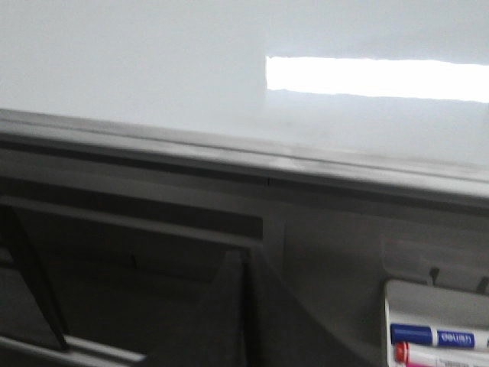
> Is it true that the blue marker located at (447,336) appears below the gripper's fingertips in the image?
yes
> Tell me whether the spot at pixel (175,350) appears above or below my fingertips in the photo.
below
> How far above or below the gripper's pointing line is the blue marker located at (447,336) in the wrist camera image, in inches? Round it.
down: 6 inches
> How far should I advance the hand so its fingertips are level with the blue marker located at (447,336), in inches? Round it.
6 inches
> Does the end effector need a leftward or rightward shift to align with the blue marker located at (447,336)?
right
